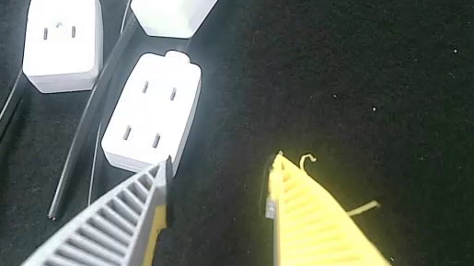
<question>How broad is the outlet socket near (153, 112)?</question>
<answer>30 millimeters.</answer>
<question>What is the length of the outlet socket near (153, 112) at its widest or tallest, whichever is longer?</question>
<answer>56 millimeters.</answer>
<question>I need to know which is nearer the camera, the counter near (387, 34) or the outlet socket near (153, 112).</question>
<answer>The outlet socket.</answer>
